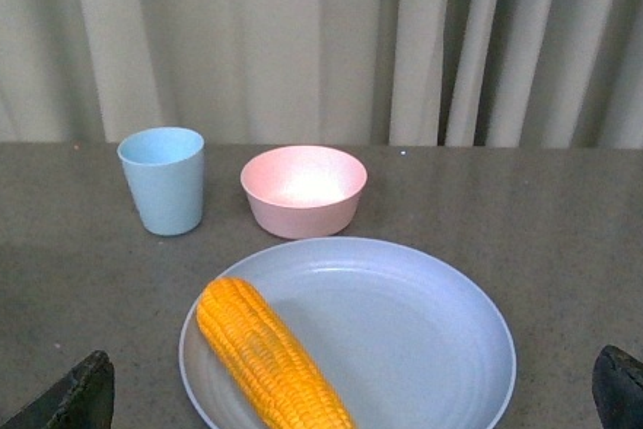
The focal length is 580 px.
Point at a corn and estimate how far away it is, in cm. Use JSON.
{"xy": [282, 381], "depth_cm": 33.9}
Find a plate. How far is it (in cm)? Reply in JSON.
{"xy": [411, 343], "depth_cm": 42.5}
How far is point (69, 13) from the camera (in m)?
0.665
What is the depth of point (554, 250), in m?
0.531
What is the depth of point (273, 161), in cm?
59.4
